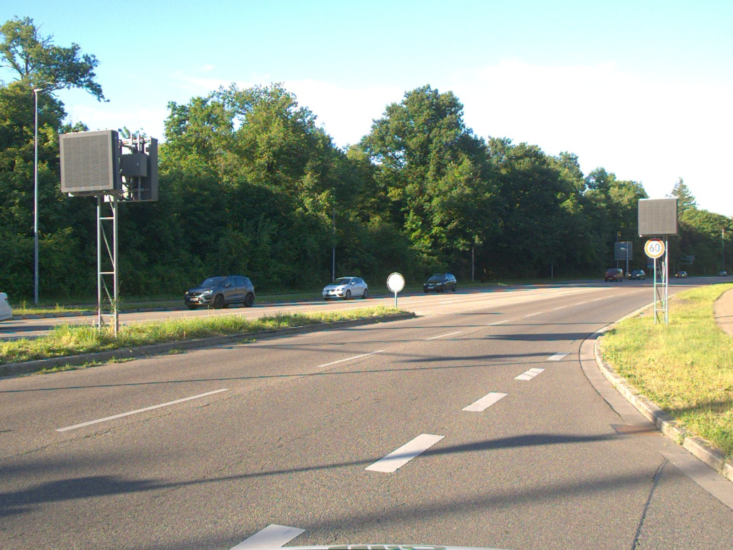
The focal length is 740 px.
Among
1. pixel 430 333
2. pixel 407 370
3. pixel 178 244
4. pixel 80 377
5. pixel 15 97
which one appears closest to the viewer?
pixel 80 377

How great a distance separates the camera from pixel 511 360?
13597 millimetres

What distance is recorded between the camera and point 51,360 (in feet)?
38.1

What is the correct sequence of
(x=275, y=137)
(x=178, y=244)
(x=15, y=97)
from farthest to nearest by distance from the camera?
(x=275, y=137)
(x=178, y=244)
(x=15, y=97)

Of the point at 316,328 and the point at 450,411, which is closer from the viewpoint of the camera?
the point at 450,411

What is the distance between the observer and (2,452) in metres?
6.32

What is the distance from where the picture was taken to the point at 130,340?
13.8 meters

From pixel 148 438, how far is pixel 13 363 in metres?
5.09

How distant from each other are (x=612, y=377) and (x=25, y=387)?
8.59 m

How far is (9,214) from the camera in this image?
39.5 meters

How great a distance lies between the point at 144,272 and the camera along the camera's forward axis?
45797 mm

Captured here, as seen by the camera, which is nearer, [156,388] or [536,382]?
[156,388]

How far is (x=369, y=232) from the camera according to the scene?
7380 cm

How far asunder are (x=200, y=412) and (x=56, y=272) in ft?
109

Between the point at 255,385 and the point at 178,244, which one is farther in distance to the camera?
the point at 178,244

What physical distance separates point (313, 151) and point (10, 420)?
5551 centimetres

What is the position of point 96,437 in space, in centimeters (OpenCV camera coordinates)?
(-252, 144, 686)

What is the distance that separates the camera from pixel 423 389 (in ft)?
32.8

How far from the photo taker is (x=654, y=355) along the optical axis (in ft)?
43.6

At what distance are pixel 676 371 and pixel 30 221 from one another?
35870 millimetres

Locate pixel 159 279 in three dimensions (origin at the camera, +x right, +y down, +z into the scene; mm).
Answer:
(-12813, 282, 45472)

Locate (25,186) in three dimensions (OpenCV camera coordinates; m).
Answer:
(-18.57, -4.58, 39.79)

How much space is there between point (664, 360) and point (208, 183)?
1770 inches
